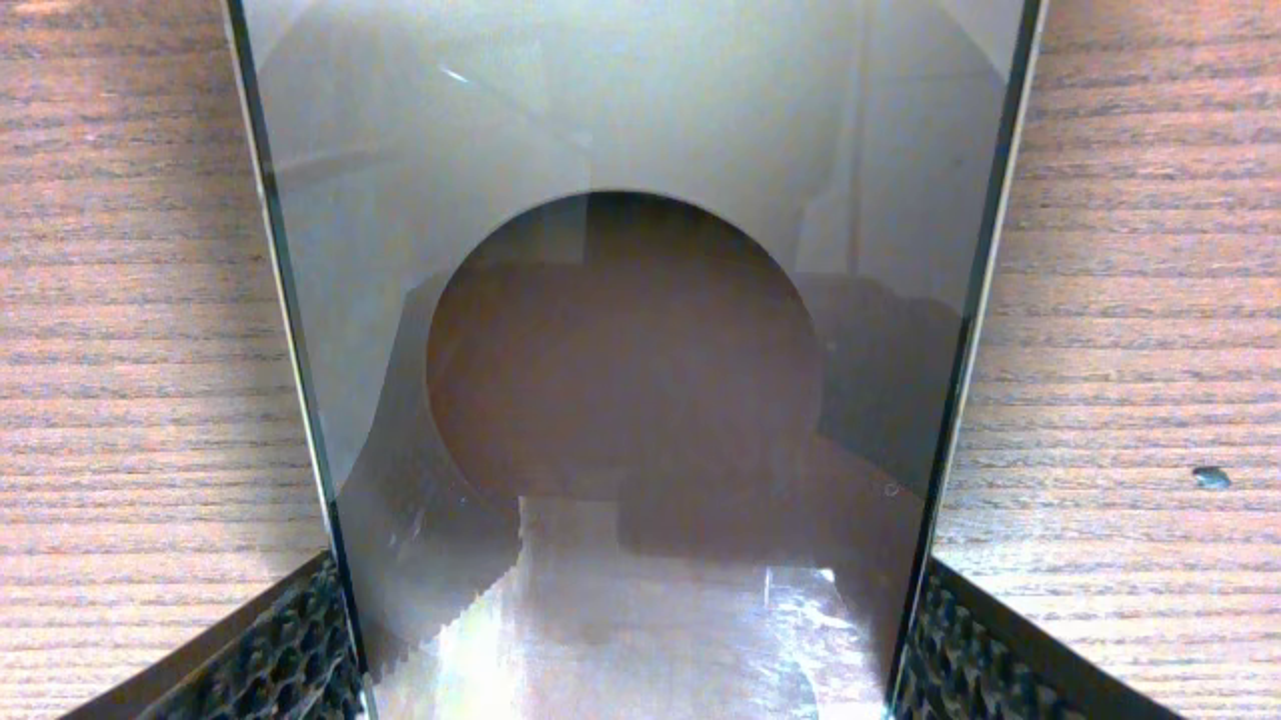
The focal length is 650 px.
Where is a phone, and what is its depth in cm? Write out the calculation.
Position in the image: (633, 209)
Edges: (295, 359), (971, 359)
Apparent size = 971 - 295 = 676 px
Physical size ≈ 8.7 cm
Distance = focal length · physical size / apparent size = 650 · 8.7 / 676 = 8.4 cm
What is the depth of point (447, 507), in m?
0.089
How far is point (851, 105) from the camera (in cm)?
7.1
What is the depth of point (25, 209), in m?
0.079
